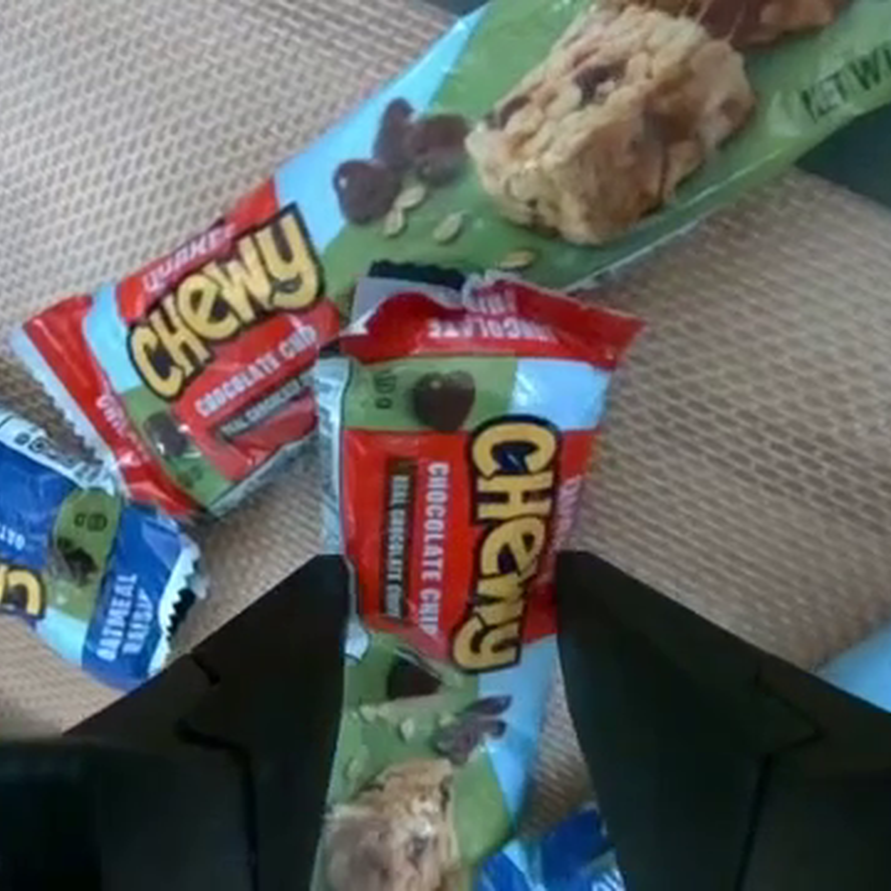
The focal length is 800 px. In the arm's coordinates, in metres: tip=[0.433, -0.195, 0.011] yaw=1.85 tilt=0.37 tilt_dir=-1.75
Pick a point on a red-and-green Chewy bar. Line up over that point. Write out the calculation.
Red-and-green Chewy bar: at (459, 535)
Going straight down, the gripper lands at: (459, 593)
Error right in the image ≈ 0.001 m
Error up in the image ≈ 0.010 m
Image right, in the arm's axes = (cos(yaw), sin(yaw)) = (cos(1.85), sin(1.85)) = (-0.276, 0.961)
Image up, in the arm's axes = (-sin(yaw), cos(yaw)) = (-0.961, -0.276)
Move = error right × image right + error up × image up = 0.001 × (-0.276, 0.961) + 0.010 × (-0.961, -0.276) = (-0.010, -0.002) m
Target = tip + move = (0.433, -0.195) + (-0.010, -0.002) = (0.423, -0.197) m
Length of the move = √((-0.010)² + (-0.002)²) = 0.010 m
Lined up to begin with (within 0.02 m)? 0.010 < 0.02, so yes
